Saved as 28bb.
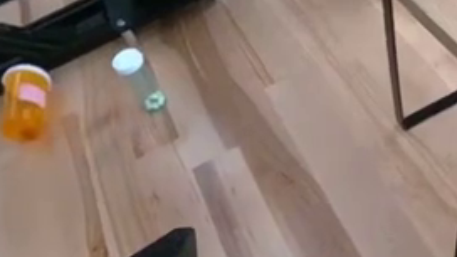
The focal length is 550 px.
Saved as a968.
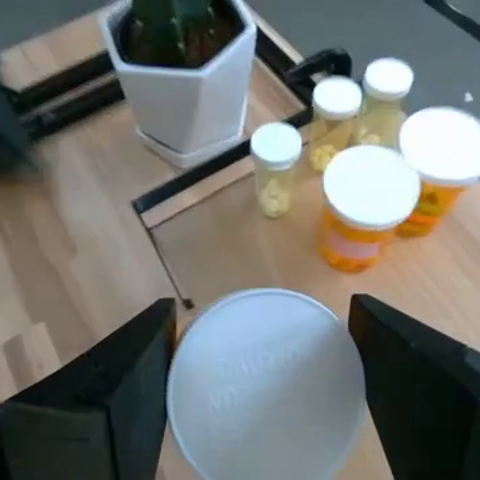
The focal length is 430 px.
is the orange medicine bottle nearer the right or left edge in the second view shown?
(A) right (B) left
(A) right
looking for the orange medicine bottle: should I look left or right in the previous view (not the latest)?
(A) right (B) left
(B) left
